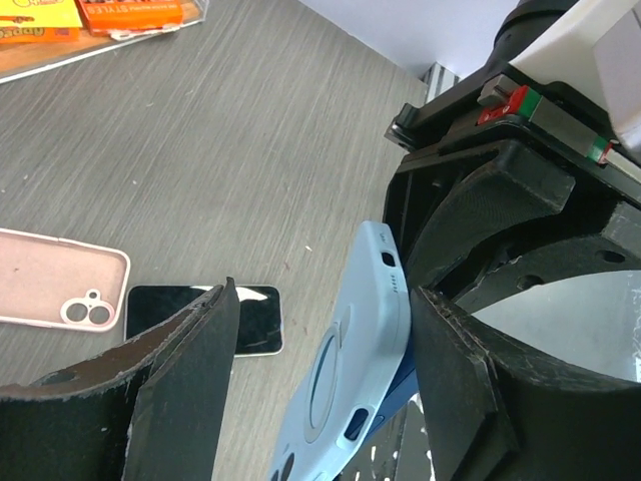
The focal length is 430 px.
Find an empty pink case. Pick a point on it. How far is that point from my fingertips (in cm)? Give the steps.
Where the fingertips would meet: pixel (325, 295), depth ≈ 14.9 cm
Empty pink case: pixel (15, 276), depth ≈ 36.1 cm
Forward = object depth - fingertip depth = 36.1 - 14.9 = 21.2 cm
Right of the fingertips ≈ -26.6 cm
Down from the fingertips ≈ 1.1 cm
Total distance = √(forward² + right² + down²) = √(21.2² + (-26.6)² + 1.1²) = 34.0 cm
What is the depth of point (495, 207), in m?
0.128
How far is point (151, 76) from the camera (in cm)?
48.2
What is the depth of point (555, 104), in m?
0.115
